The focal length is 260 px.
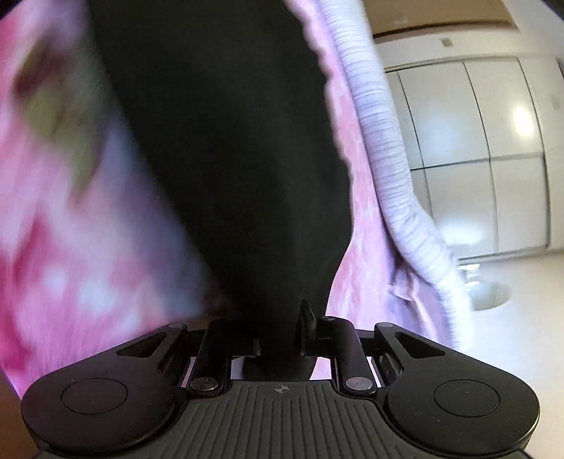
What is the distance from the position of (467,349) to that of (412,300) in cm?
38.2

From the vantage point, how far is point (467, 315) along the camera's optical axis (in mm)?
844

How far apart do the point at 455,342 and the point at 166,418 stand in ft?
3.60

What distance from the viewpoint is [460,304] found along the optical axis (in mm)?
841

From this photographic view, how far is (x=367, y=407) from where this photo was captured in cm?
4.8

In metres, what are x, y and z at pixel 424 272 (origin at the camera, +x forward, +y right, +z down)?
(0.863, 0.507, 0.103)

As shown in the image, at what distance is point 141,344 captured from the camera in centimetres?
7.3

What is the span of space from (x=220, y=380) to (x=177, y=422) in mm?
18

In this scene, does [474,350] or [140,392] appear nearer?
[140,392]

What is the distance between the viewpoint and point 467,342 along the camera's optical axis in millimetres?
817

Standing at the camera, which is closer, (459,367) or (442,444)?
(442,444)

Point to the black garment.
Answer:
(229, 141)

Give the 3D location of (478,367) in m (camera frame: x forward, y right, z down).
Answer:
(0.054, 0.055, 0.035)

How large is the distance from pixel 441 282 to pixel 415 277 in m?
0.11

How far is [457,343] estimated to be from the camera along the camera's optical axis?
2.688ft

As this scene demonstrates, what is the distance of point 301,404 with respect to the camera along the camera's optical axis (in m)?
0.05

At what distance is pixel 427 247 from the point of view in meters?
0.88

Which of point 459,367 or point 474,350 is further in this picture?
point 474,350
